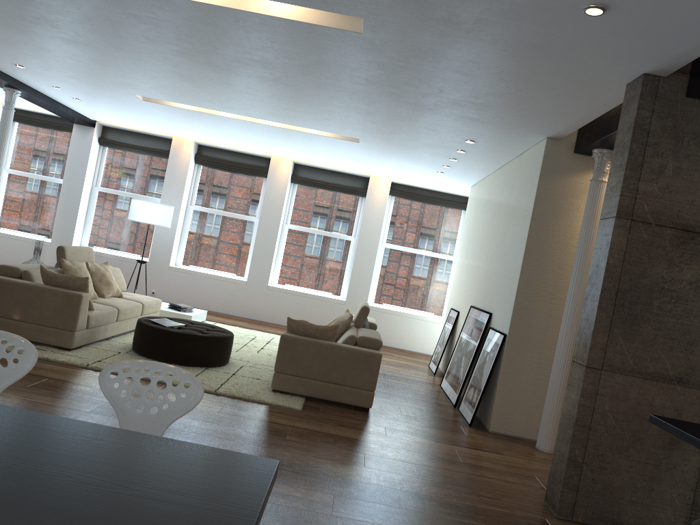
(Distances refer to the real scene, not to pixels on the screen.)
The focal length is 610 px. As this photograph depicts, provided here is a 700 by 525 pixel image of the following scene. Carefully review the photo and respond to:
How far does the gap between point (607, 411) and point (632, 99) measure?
2.10m

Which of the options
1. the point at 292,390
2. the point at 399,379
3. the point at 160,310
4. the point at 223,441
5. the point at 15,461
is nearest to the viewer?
the point at 15,461

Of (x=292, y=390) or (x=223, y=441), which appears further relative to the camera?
(x=292, y=390)

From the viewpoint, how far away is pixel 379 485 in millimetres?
3982

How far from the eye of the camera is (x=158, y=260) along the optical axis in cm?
1109

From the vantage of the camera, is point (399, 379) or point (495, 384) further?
point (399, 379)

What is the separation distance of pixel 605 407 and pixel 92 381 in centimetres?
399

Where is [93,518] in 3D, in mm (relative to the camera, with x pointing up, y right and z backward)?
(-573, -574, -1356)

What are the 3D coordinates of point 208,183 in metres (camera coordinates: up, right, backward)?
(1.49, -2.68, -11.46)

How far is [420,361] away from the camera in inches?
391

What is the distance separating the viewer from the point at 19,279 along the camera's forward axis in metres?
5.99

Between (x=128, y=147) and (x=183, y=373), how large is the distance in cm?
978

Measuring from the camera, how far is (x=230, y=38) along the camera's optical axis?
4944 millimetres

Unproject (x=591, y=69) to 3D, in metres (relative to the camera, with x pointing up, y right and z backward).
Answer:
(1.31, 1.64, -4.11)

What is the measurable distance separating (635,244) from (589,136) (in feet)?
6.63

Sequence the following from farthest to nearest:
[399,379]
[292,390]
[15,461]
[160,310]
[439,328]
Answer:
[439,328]
[160,310]
[399,379]
[292,390]
[15,461]

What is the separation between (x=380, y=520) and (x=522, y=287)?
10.7 feet

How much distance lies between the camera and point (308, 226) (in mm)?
11437

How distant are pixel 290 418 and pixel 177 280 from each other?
661 cm

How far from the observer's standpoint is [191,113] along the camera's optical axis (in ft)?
27.8

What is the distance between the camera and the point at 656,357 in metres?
3.99

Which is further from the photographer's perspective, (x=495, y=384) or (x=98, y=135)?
(x=98, y=135)

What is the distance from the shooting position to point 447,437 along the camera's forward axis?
5.53 meters
